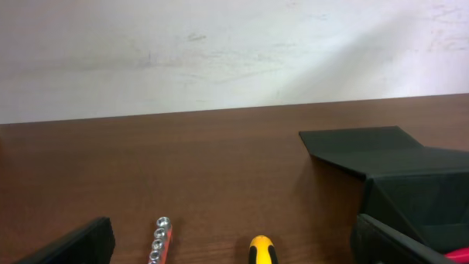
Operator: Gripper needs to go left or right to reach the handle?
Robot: right
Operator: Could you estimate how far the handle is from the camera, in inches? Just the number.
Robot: 9.2
